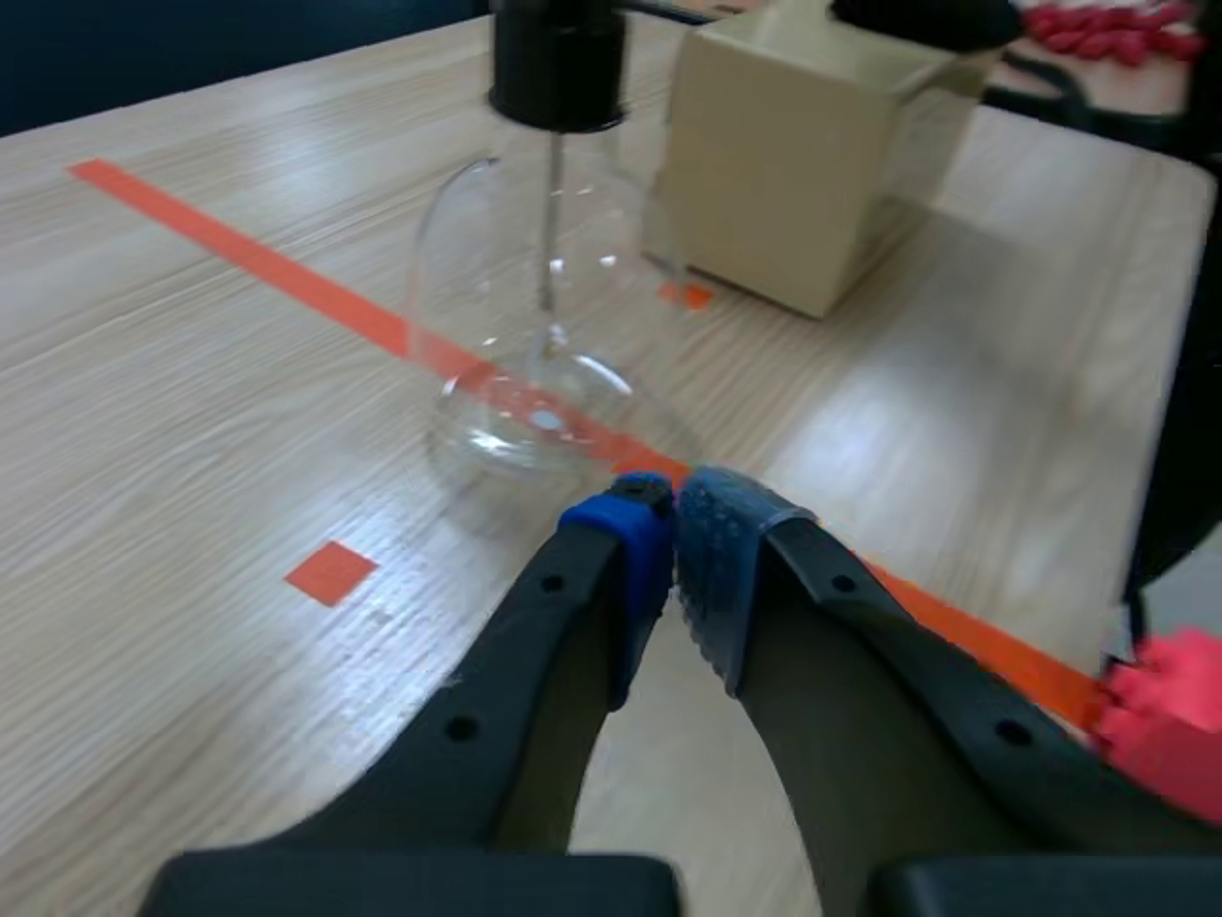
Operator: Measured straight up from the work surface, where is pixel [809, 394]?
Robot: 0.000 metres.
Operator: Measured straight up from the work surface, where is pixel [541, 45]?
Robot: 0.134 metres.
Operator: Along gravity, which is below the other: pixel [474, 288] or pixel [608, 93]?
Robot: Pixel [474, 288].
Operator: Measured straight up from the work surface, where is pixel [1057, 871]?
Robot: 0.145 metres.
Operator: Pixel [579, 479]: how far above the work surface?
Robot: 0.000 metres.
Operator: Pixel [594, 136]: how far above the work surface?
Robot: 0.112 metres.
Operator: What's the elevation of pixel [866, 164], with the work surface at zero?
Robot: 0.075 metres.
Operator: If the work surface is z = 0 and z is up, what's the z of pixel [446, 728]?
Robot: 0.124 metres.
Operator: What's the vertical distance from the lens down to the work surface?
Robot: 0.192 metres.
